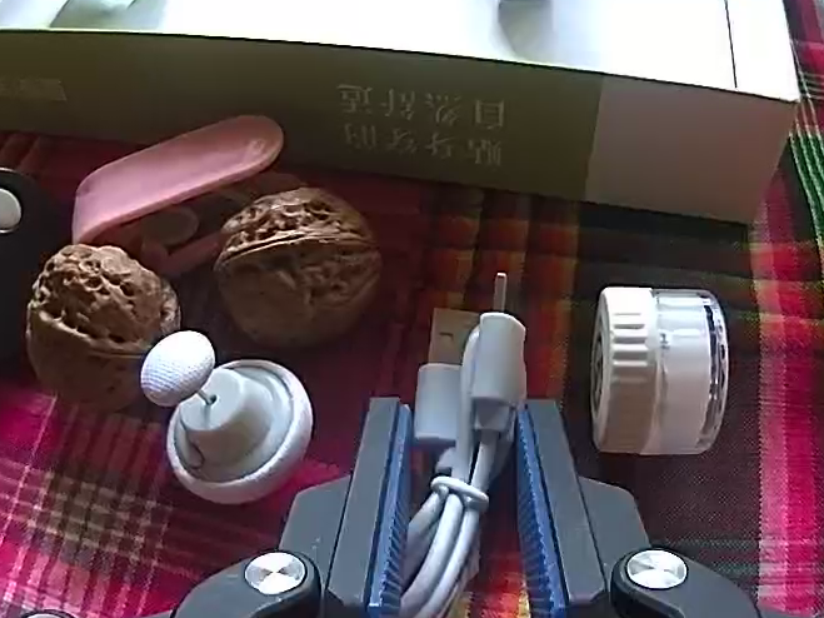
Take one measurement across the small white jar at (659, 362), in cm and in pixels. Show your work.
Real span ≈ 2.6 cm
Edge pixels: (657, 455), (662, 289)
Span in pixels = sqrt((662 - 657)^2 + (455 - 289)^2) = 166 px
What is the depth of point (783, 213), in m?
0.16
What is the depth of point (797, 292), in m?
0.14
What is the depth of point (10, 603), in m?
0.11
